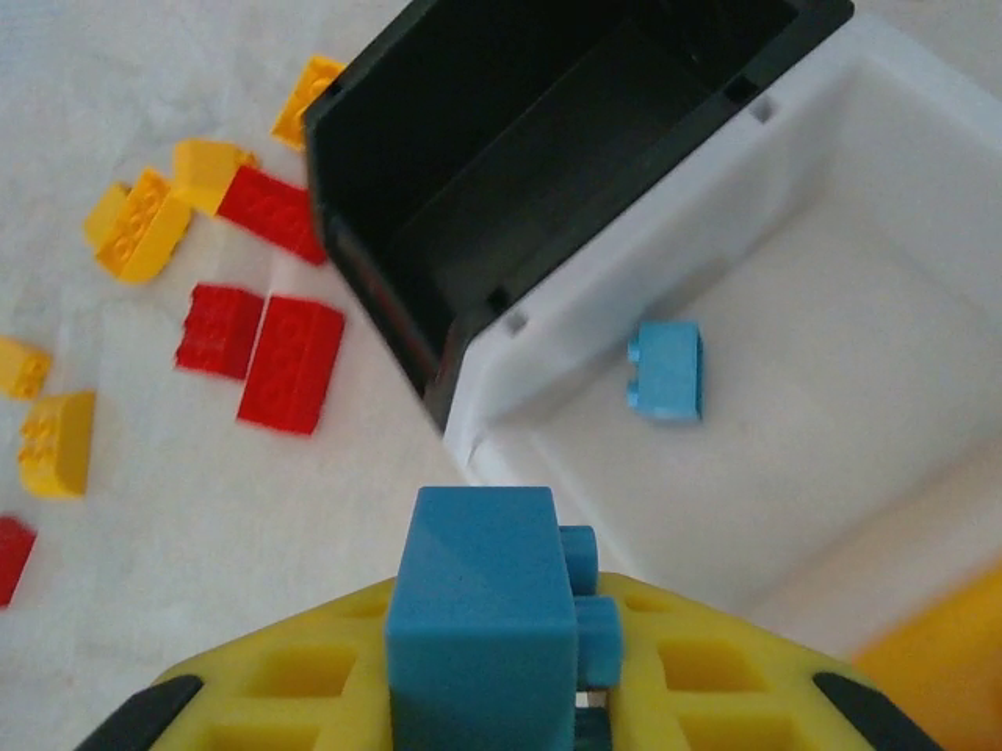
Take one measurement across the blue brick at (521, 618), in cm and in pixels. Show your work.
Real size: about 2.5 cm
Endpoints: (387, 618), (619, 618)
Size in the image = 619 - 387 = 232 px
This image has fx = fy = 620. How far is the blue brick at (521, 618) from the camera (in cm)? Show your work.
Depth = focal length * real size / size in the image = 620 * 2.5 / 232 = 6.7 cm
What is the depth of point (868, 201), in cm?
20.4
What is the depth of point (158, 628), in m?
0.318
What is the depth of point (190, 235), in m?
0.363
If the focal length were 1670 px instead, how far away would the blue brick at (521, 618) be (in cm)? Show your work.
Depth = focal length * real size / size in the image = 1670 * 2.5 / 232 = 18.0 cm
